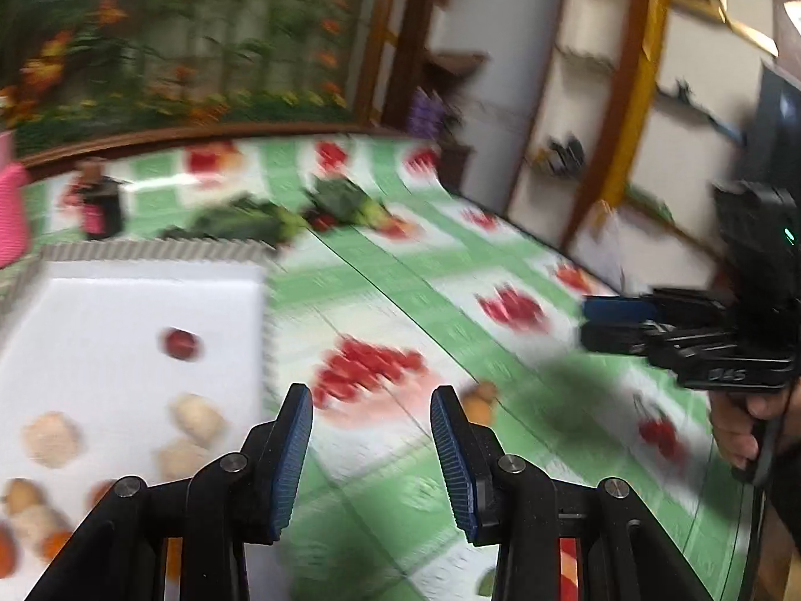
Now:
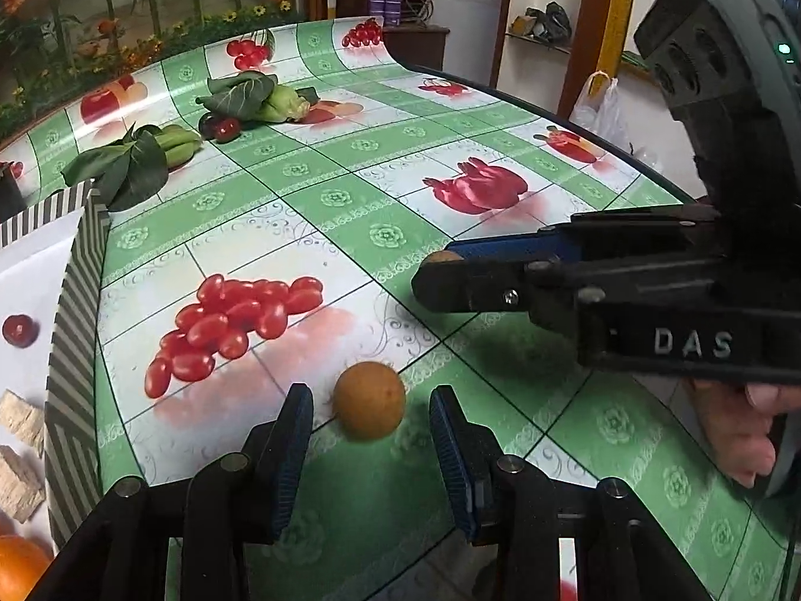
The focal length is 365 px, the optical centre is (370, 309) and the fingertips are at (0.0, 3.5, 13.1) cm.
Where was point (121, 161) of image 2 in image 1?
[252, 226]
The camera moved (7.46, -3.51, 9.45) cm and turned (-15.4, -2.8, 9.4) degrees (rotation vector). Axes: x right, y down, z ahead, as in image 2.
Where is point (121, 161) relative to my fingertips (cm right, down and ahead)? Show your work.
Same point in image 1: (252, 226)
Lens distortion: too large to triangulate
Estimated depth ≈ 21.7 cm
Right of the camera ≈ -19.3 cm
Down from the camera ≈ -11.5 cm
Offset = (right, down, depth) - fingertips = (-19.3, -11.5, 21.7) - (0.0, 3.5, 13.1) = (-19.3, -15.0, 8.6) cm
Between the fingers? no
